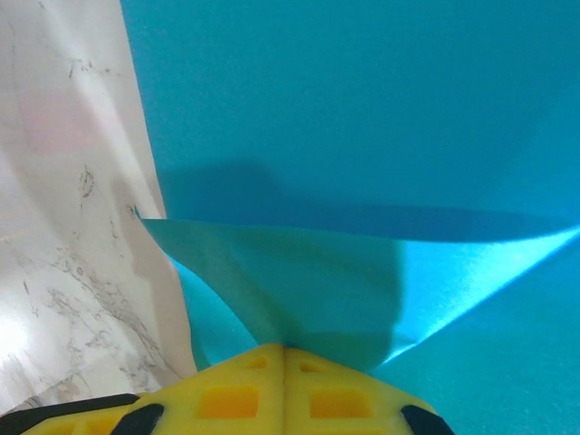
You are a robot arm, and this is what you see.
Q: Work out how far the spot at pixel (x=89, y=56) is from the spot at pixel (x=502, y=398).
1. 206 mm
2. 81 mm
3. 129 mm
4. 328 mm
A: 3.
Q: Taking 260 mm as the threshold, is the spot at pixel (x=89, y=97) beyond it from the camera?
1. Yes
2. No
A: 2.
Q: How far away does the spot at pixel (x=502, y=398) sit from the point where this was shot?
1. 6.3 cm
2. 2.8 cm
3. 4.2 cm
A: 1.
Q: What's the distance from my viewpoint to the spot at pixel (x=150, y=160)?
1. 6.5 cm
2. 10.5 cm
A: 2.
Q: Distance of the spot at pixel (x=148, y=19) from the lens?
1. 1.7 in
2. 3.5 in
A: 2.
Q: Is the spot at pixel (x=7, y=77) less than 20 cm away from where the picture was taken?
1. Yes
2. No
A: 1.
